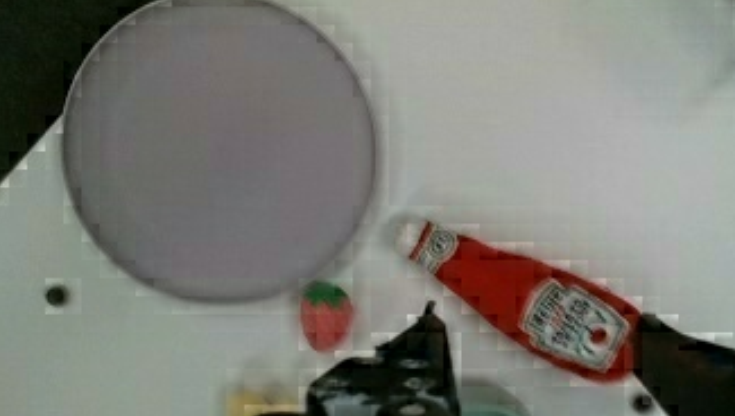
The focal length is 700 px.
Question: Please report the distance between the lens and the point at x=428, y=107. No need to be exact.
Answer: Its depth is about 0.58 metres.

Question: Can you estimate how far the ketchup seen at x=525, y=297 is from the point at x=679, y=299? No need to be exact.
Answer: About 0.14 metres, straight-line.

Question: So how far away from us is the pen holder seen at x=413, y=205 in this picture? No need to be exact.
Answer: I'd need a view that shows the pen holder, and this one doesn't.

